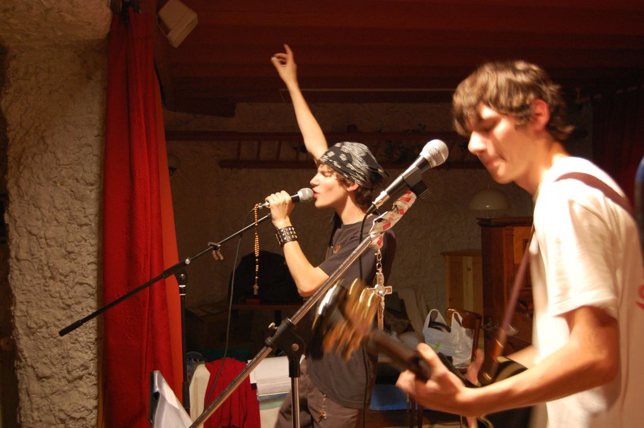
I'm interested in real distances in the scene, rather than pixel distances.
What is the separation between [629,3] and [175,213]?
159 inches

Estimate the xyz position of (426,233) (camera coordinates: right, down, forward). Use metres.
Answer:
(1.17, 0.22, 5.59)

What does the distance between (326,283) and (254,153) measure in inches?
172

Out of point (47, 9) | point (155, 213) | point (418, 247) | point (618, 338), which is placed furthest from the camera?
point (418, 247)

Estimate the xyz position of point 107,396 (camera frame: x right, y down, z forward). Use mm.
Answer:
(-834, 709, 1936)

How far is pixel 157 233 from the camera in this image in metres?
2.01

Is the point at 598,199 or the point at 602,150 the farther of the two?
the point at 602,150

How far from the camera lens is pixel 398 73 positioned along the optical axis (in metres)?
3.95

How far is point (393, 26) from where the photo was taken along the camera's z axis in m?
2.94

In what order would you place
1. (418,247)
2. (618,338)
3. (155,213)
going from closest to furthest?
(618,338), (155,213), (418,247)

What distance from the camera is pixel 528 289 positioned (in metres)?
2.82

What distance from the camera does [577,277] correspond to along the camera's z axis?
73 centimetres

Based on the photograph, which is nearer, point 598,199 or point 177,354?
point 598,199

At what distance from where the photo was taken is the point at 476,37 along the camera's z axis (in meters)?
3.30

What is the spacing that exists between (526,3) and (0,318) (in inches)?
122

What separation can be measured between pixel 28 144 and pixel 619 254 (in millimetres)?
1939

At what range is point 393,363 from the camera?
0.82 metres

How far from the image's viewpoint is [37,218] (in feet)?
6.13

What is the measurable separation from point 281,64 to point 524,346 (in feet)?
6.40

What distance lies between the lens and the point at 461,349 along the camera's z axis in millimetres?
3502

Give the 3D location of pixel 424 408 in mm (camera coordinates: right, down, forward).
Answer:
(793, 1505, 3854)

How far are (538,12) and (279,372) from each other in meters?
2.59
